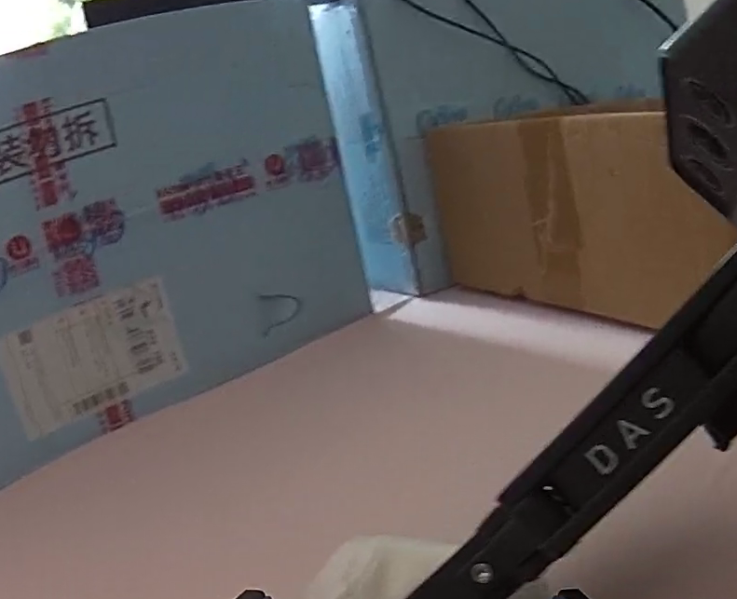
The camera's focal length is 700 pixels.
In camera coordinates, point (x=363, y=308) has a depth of 58.5 centimeters.
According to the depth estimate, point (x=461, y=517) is 28.1 centimeters from the camera.
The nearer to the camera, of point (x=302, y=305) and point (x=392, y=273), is point (x=302, y=305).
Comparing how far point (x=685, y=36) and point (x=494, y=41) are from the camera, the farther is point (x=494, y=41).
